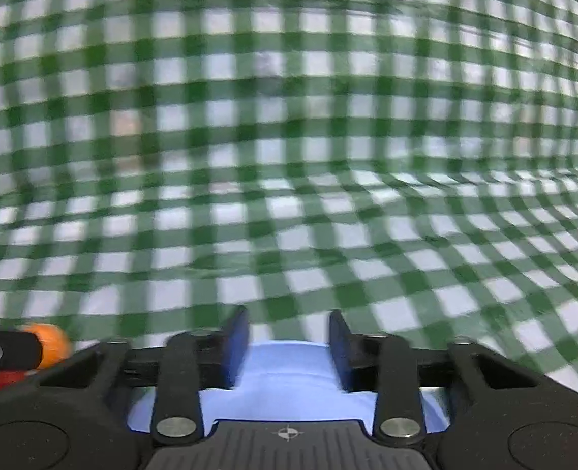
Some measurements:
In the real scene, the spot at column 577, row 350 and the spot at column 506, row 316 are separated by 83 millimeters, point to point.
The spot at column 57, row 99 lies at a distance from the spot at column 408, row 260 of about 450 millimeters.
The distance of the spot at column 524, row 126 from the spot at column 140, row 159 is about 595 millimeters.
